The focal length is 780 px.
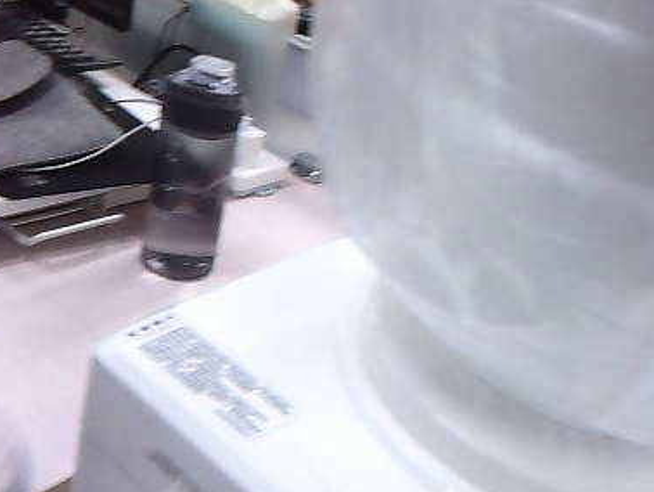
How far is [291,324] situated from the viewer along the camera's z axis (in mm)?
364

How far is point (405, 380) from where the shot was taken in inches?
12.62

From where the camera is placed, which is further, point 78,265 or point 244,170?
point 244,170

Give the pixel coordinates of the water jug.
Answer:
(634, 149)

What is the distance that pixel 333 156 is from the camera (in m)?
0.30

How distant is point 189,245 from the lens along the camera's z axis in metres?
0.77

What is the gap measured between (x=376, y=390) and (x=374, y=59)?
0.459 feet

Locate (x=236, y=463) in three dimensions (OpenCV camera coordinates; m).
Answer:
(-0.032, 0.078, 0.291)

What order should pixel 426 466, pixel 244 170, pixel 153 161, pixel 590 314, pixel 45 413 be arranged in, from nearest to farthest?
pixel 590 314
pixel 426 466
pixel 45 413
pixel 153 161
pixel 244 170

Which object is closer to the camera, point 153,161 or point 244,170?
point 153,161

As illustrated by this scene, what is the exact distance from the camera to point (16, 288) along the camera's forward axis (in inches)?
27.90

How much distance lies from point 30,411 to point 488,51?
482mm

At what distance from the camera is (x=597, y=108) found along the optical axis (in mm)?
195

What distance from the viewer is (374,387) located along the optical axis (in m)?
0.33

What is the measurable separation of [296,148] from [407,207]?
82.4cm

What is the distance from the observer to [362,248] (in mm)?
301

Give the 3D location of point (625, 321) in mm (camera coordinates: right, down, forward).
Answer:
(85, 22, 220)

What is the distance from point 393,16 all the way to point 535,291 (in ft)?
0.32
